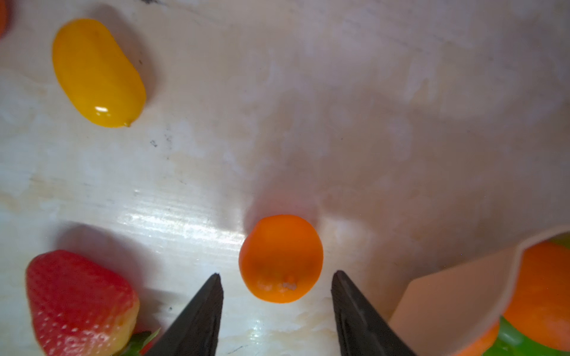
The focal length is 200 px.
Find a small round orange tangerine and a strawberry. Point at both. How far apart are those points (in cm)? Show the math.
Small round orange tangerine: at (282, 247), depth ≈ 9.7 cm
Strawberry: at (82, 299), depth ≈ 9.4 cm
Difference across the image ≈ 9.7 cm
Depth difference = 9.7 - 9.4 = 0.3 cm
Total distance = √(difference across the image² + depth difference²) = √(9.7² + 0.3²) = 9.7 cm
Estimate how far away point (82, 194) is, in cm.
10.4
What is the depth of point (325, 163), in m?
0.114
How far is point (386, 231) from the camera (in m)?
0.129
